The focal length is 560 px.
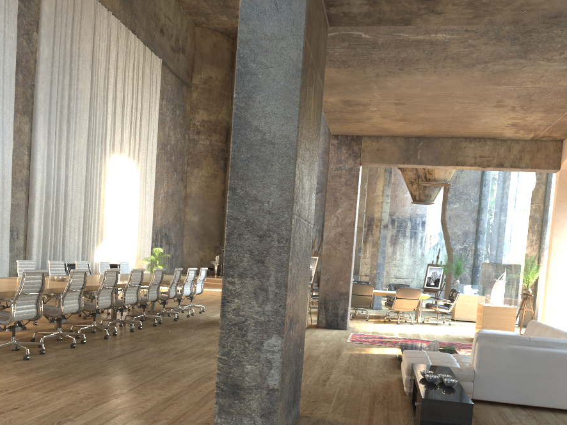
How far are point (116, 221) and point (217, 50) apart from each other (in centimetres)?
1144

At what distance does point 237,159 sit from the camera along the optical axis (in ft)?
12.5

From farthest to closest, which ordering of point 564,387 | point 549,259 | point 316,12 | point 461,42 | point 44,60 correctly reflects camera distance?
1. point 44,60
2. point 549,259
3. point 461,42
4. point 564,387
5. point 316,12

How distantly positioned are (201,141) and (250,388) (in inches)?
938

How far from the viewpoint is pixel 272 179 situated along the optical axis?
3.74 m

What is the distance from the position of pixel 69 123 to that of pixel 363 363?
40.4ft

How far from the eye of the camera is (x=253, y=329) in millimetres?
3672

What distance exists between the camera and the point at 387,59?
7.29m

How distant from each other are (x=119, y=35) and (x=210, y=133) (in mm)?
8177

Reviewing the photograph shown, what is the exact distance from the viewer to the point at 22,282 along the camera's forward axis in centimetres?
612

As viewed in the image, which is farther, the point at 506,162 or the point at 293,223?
the point at 506,162

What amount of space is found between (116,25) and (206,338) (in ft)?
45.3

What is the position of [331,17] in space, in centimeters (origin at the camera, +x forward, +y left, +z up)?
(475, -38, 152)

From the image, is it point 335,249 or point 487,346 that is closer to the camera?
point 487,346

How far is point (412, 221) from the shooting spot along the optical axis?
958 inches

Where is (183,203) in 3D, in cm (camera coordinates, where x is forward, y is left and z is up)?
(2606, 460, 38)

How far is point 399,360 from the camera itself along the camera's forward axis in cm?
777

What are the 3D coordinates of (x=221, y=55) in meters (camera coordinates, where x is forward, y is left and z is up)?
(27.57, 2.89, 7.20)

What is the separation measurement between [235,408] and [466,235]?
14.7 meters

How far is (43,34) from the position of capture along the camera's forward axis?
49.9 ft

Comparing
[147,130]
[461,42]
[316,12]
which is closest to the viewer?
[316,12]

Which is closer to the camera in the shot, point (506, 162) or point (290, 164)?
point (290, 164)

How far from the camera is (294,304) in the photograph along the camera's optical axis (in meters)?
4.02
